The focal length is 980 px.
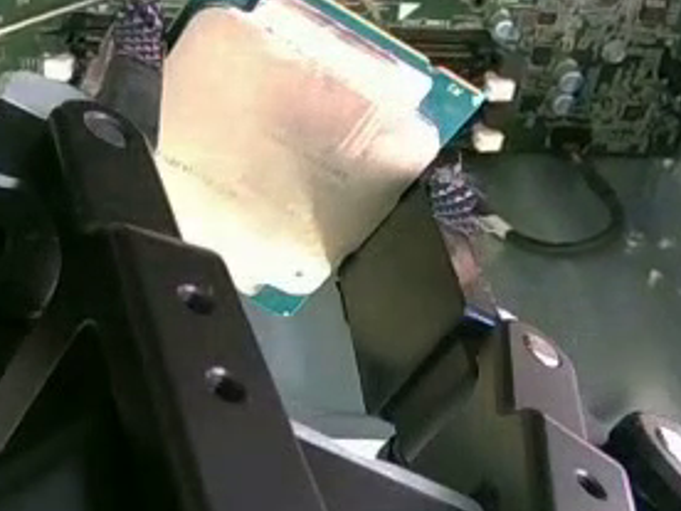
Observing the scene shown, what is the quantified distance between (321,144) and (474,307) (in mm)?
34

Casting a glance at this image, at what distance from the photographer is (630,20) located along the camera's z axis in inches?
13.37

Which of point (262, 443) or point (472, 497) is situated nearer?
point (262, 443)

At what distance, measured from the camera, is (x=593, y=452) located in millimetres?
105

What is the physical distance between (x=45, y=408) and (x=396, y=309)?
6.5 centimetres

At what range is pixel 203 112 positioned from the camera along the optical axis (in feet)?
0.46

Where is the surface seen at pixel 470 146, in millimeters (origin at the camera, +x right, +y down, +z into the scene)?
(45, -39, 359)

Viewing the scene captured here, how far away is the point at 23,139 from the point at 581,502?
6.9cm

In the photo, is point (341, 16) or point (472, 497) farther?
point (341, 16)

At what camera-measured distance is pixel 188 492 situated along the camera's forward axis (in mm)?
68

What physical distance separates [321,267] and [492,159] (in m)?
0.21

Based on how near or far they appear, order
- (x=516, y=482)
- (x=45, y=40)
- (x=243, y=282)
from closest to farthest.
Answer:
(x=516, y=482), (x=243, y=282), (x=45, y=40)

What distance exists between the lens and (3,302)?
10.5 centimetres

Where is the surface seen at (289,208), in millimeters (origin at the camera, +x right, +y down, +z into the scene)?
(-8, -7, 153)

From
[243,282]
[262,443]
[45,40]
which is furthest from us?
[45,40]

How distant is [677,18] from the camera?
34.1 centimetres

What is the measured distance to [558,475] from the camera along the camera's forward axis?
0.319 feet

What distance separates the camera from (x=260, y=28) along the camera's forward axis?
13.3cm

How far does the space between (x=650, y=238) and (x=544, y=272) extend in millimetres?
37

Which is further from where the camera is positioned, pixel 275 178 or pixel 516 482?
pixel 275 178

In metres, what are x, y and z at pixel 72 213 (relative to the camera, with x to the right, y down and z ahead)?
(-0.026, -0.004, 0.094)

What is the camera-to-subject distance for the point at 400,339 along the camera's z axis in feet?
0.46
